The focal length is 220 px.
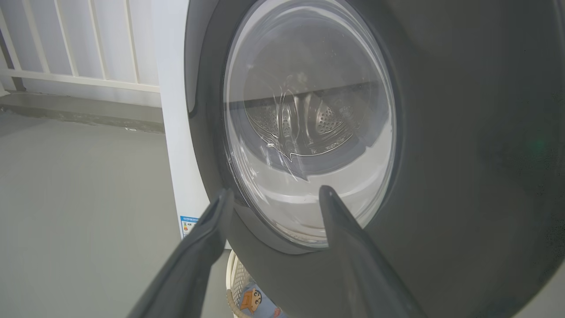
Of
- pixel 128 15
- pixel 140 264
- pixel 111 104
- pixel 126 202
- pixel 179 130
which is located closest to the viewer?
pixel 179 130

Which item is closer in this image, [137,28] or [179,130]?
[179,130]

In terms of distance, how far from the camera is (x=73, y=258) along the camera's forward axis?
1.791 ft

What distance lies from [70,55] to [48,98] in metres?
0.352

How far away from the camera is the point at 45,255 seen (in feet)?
1.762

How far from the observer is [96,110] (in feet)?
3.838

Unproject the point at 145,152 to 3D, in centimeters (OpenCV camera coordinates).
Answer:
(-65.4, 0.3, 104.9)

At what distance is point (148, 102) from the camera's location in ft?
4.126

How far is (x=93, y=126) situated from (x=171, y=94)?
3.794 feet

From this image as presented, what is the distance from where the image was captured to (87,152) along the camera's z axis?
3.221ft

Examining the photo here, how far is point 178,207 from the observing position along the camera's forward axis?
0.547m

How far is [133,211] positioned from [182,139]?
448 millimetres

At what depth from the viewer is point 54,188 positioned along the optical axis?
75.7cm

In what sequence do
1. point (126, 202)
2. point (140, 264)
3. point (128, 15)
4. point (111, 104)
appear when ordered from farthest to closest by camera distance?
point (111, 104) > point (128, 15) > point (126, 202) > point (140, 264)

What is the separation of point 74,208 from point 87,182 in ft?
0.483

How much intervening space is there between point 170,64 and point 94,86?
118.6cm

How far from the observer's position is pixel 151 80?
114.2 cm

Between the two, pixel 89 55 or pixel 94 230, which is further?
pixel 89 55

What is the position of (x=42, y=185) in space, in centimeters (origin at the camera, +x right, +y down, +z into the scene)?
(-87.5, 12.2, 75.9)

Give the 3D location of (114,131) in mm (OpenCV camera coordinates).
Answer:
(-926, -114, 1196)

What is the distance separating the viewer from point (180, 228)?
59.1 centimetres

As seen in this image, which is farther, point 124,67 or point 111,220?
point 124,67

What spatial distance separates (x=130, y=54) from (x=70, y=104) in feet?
1.583
